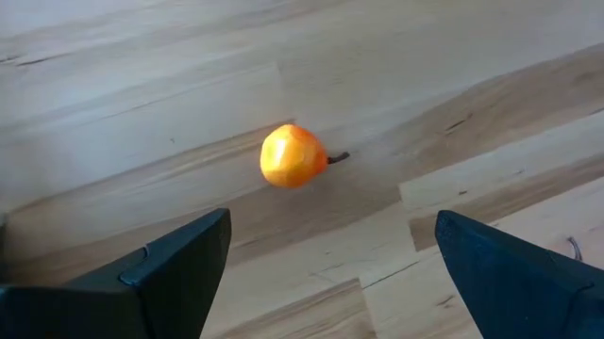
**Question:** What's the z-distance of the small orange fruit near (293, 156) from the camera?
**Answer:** Maybe 5.8 in.

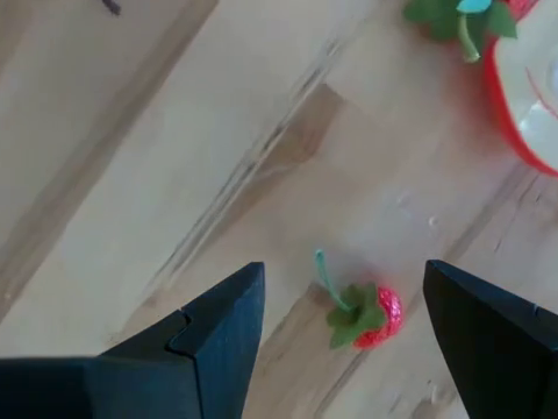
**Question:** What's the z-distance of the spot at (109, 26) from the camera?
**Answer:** Maybe 5.1 in.

